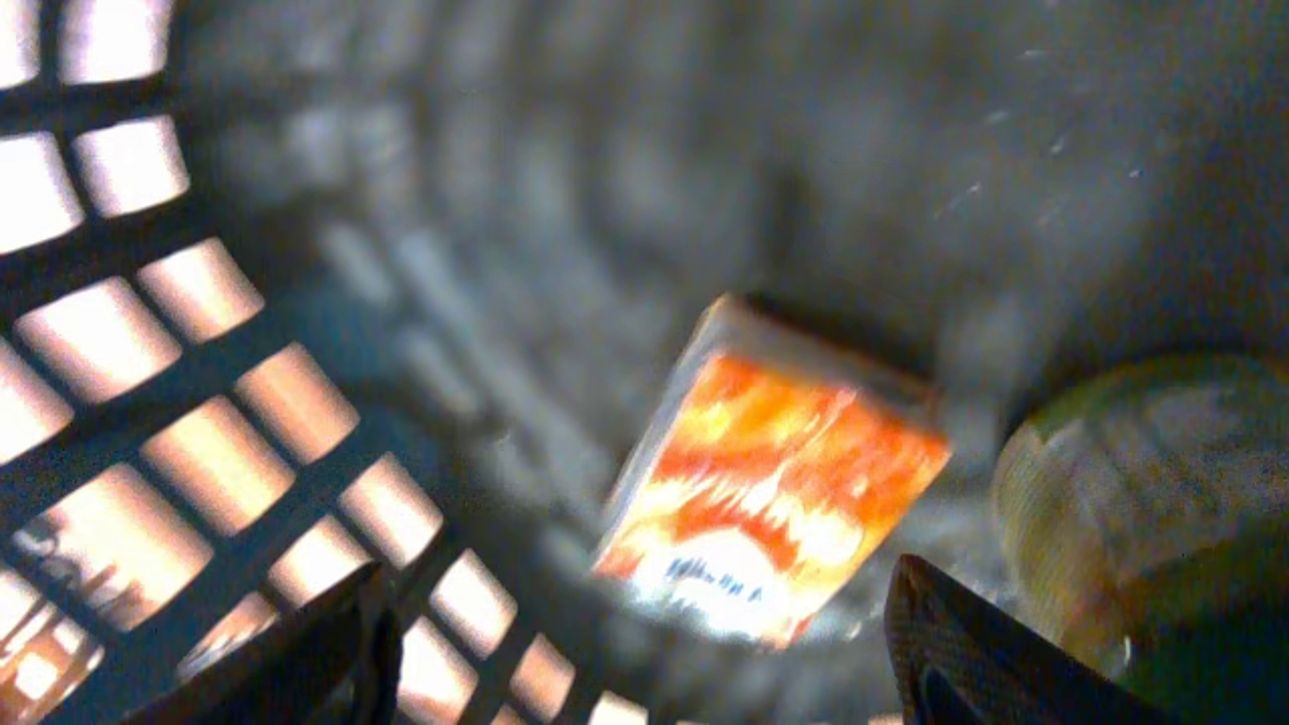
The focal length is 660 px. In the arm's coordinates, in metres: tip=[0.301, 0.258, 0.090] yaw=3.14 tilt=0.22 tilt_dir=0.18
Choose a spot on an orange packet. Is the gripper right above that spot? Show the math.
Orange packet: pixel (786, 462)
Going straight down, the gripper lands at: (690, 430)
Offset right in the image: about 0.019 m
Offset up in the image: about -0.005 m
Image right, in the arm's axes = (cos(yaw), sin(yaw)) = (cos(3.14), sin(3.14)) = (-1.000, 0.002)
Image up, in the arm's axes = (-sin(yaw), cos(yaw)) = (-0.002, -1.000)
Move = offset right * image right + offset up * image up = 0.019 * (-1.000, 0.002) + (-0.005) * (-0.002, -1.000) = (-0.019, 0.005) m
Goal = tip + move = (0.301, 0.258) + (-0.019, 0.005) = (0.282, 0.263) m
Distance to move = sqrt((-0.019)^2 + 0.005^2) = 0.01965 m
Lined up (within 0.02 m)? 0.01965 < 0.02, so yes
